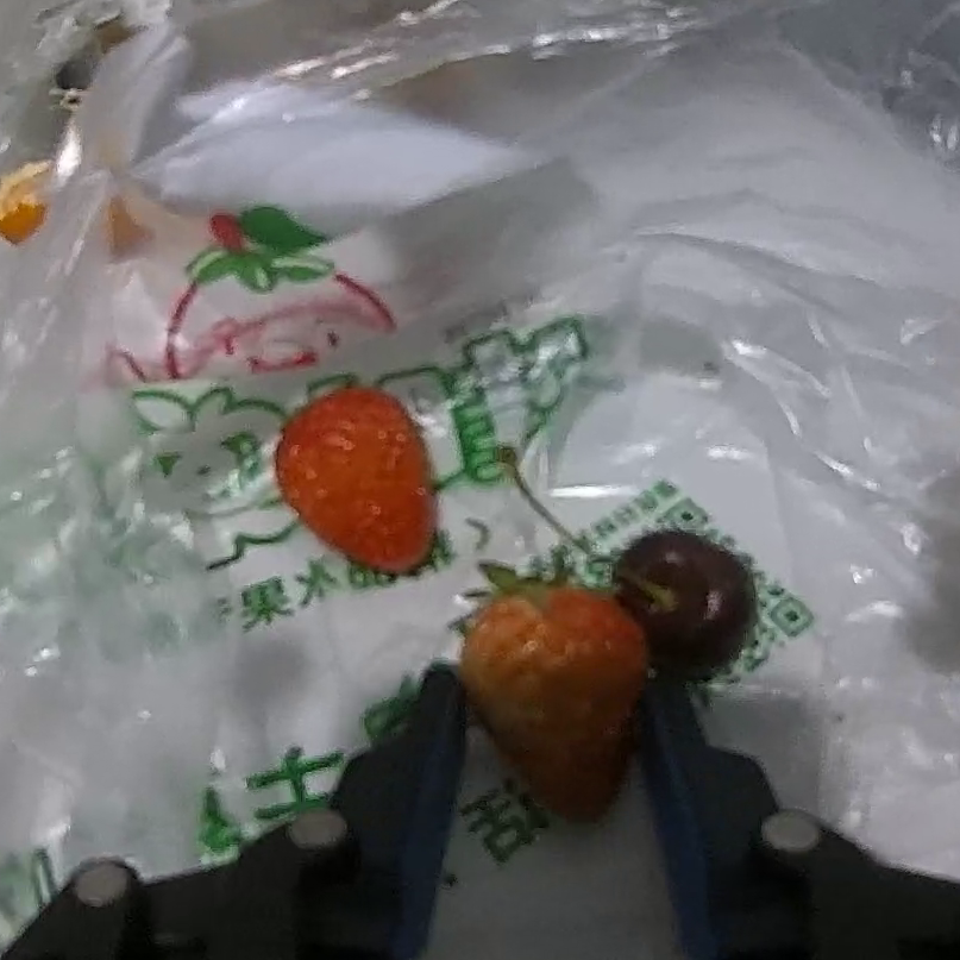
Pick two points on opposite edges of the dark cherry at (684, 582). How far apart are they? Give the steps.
Actual span ~ 2.7 cm
Endpoints: (658, 531), (726, 666)
Apparent span = sqrt((726 - 658)**2 + (666 - 531)**2) = 151 px
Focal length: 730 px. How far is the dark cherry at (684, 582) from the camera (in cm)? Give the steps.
Distance from the camera = focal length * actual span / apparent span = 730 * 2.7 / 151 = 13.1 cm
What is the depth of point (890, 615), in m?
0.143
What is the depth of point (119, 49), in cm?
9.5
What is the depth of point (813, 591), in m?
0.149
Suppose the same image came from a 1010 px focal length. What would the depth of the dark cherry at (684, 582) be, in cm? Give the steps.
Distance from the camera = focal length * actual span / apparent span = 1010 * 2.7 / 151 = 18.1 cm
